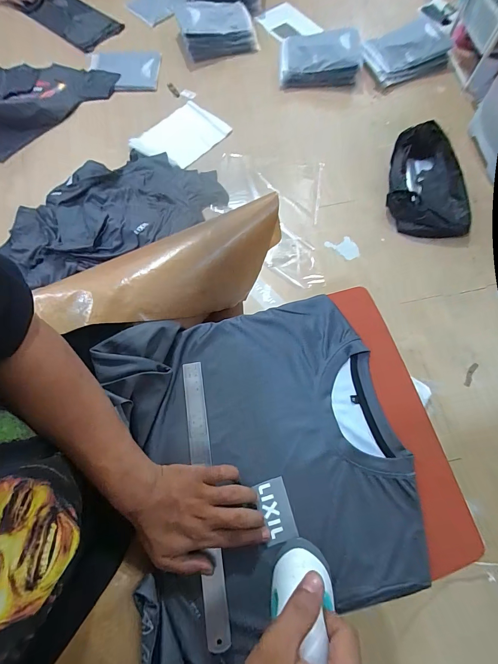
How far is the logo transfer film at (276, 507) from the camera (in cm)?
38.7
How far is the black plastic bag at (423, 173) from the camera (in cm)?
108.8
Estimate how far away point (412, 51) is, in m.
1.271
